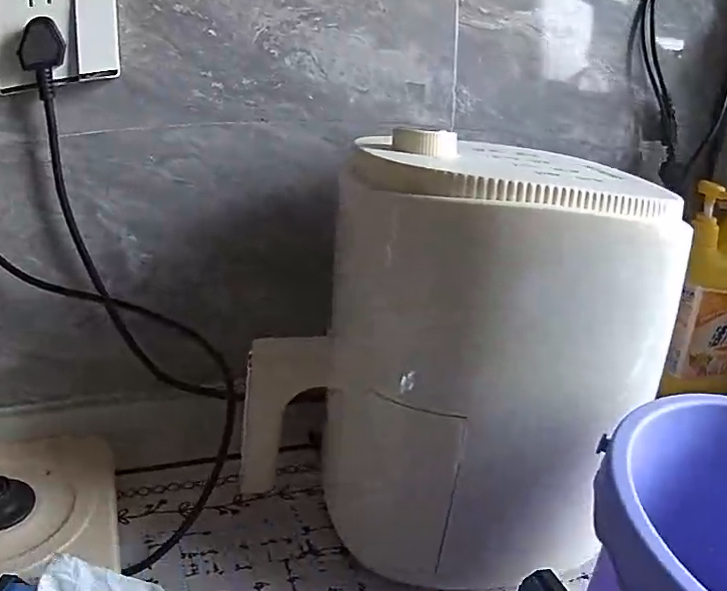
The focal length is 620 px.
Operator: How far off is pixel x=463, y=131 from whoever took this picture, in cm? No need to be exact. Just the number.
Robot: 50
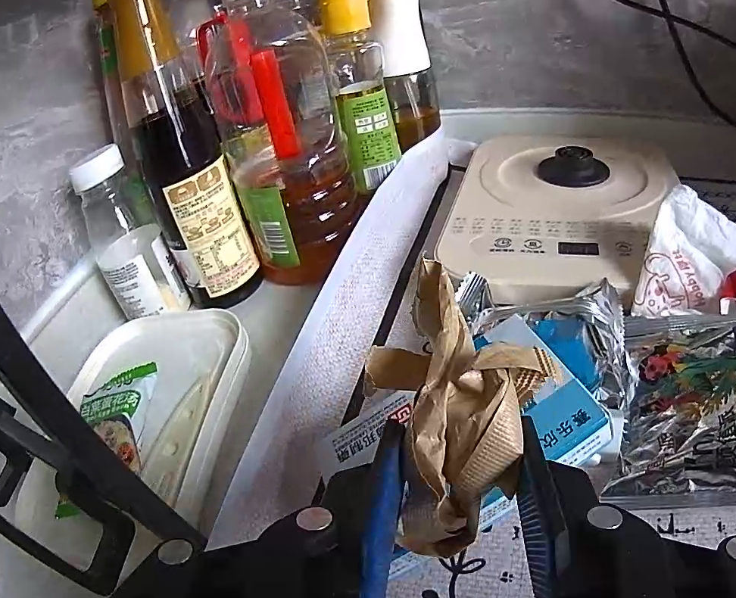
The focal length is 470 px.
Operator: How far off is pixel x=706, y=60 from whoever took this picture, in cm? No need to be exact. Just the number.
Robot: 29
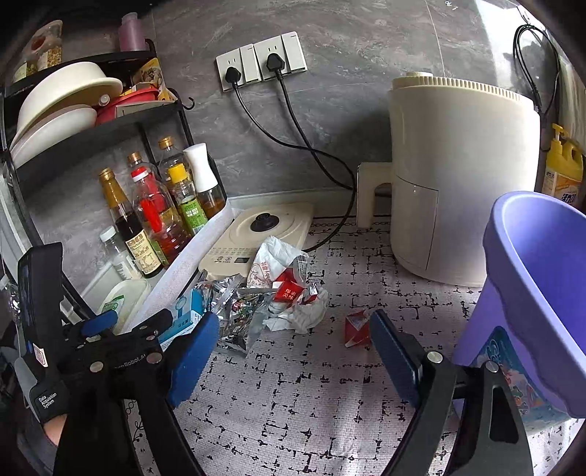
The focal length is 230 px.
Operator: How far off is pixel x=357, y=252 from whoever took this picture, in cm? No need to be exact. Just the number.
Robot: 35
